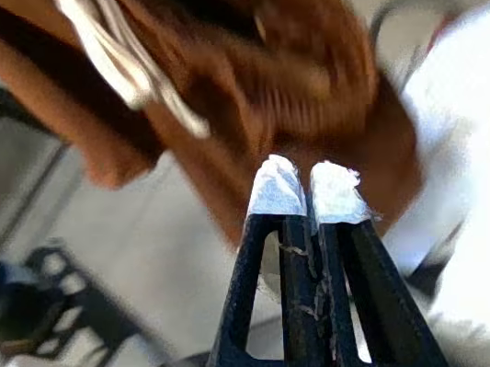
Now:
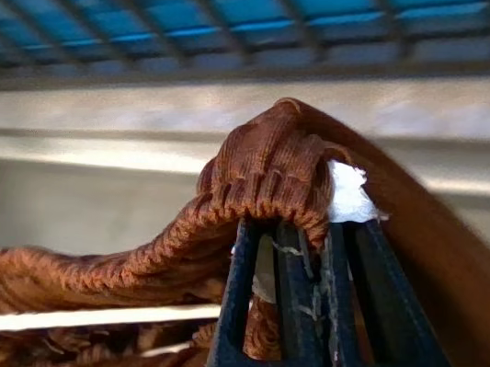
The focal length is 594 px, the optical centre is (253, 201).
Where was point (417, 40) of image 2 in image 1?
out of view
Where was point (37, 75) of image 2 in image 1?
out of view
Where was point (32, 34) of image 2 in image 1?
out of view
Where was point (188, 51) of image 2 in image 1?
out of view
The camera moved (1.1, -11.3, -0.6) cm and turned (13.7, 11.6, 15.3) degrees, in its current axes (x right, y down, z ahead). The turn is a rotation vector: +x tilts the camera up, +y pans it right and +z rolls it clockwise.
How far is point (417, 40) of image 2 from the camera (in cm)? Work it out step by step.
Same point in image 1: out of view, so can't triangulate
Estimated depth ≈ 74.6 cm
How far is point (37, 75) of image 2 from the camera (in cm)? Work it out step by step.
Same point in image 1: out of view, so can't triangulate
Estimated depth ≈ 131.4 cm
